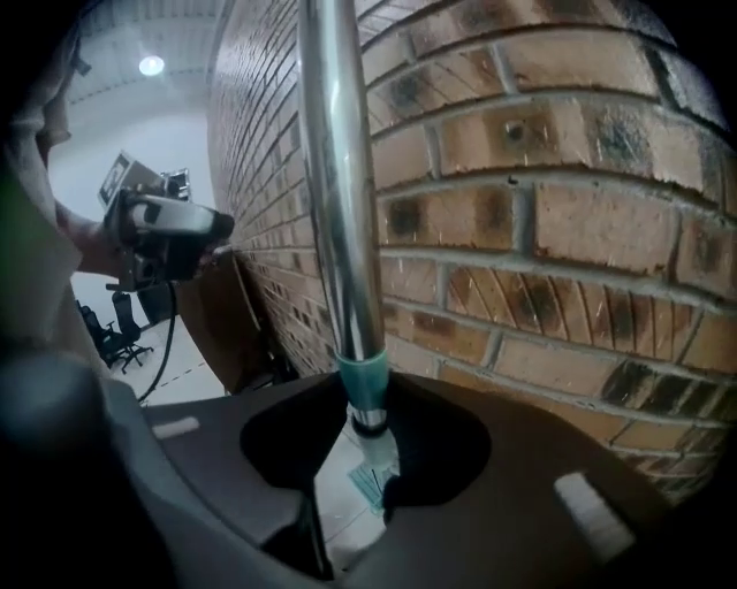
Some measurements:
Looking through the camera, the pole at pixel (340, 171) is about 5 cm away.
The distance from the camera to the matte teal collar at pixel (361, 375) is 8 cm.
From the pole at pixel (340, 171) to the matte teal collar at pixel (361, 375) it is 9 cm.
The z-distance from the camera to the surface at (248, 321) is 101 cm.
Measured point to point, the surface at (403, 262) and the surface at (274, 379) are 132 cm apart.
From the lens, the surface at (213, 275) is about 79 cm away.
